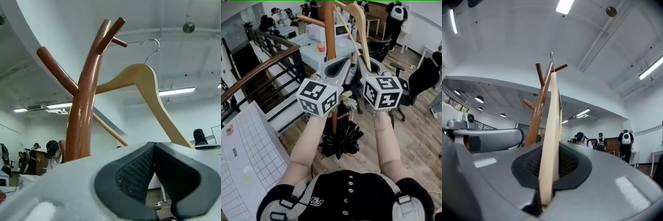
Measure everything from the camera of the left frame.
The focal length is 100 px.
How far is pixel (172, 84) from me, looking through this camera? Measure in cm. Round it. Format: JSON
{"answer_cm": 269}
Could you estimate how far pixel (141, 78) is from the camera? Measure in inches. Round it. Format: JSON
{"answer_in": 7}
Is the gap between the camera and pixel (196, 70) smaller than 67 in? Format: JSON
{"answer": false}
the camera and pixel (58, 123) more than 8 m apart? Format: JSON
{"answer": false}
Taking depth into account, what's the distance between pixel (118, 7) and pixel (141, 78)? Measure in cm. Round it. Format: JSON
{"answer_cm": 216}
